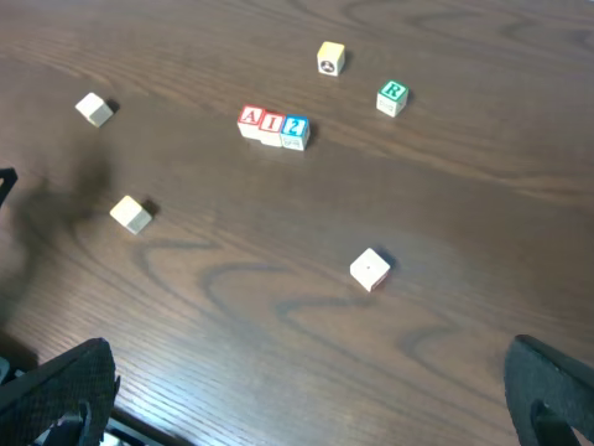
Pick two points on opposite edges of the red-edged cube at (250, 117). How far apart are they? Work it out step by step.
Actual size ≈ 4.0 cm
Edge pixels: (246, 136), (253, 106)
Apparent size = √((253 - 246)² + (136 - 106)²) = 31 px
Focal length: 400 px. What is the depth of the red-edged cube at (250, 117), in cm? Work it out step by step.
Distance from the camera = focal length × actual size / apparent size = 400 × 4.0 / 31 = 51.6 cm
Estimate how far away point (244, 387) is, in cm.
41.8
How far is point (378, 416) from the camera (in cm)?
39.2
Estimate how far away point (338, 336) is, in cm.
42.7
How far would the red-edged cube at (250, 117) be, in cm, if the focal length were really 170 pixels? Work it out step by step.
Distance from the camera = focal length × actual size / apparent size = 170 × 4.0 / 31 = 21.9 cm
